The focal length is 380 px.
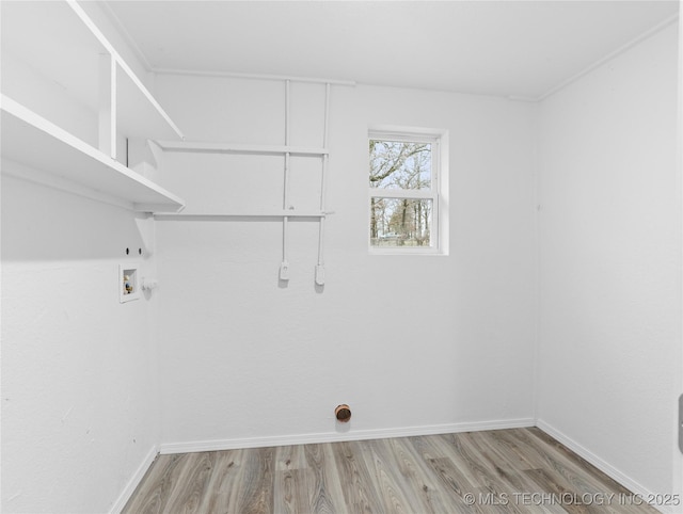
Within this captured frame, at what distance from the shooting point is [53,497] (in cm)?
127

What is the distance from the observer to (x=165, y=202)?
1.92 metres

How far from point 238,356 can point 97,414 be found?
827 mm

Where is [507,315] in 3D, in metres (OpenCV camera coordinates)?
(1.13, 0.40, 2.57)

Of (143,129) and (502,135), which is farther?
(502,135)

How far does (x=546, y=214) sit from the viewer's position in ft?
8.22

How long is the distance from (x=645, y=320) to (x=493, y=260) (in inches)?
34.8

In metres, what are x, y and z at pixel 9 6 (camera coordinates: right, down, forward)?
(-0.86, -0.65, 0.98)

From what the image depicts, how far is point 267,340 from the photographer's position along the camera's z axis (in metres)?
2.31

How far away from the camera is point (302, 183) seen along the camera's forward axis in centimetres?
234

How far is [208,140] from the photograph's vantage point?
2252 mm

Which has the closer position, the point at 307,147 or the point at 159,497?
the point at 159,497

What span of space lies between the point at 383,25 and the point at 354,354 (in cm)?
183

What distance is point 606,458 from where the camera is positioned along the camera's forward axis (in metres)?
2.04

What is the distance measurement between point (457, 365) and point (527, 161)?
1469 mm

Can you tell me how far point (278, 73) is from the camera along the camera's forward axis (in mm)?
2254

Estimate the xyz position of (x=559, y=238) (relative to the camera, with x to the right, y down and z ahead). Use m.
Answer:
(1.39, -0.12, 2.39)

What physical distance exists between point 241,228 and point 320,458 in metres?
1.42

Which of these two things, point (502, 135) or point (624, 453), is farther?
point (502, 135)

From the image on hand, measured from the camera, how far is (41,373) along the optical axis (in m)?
1.21

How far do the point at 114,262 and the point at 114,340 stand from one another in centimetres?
35
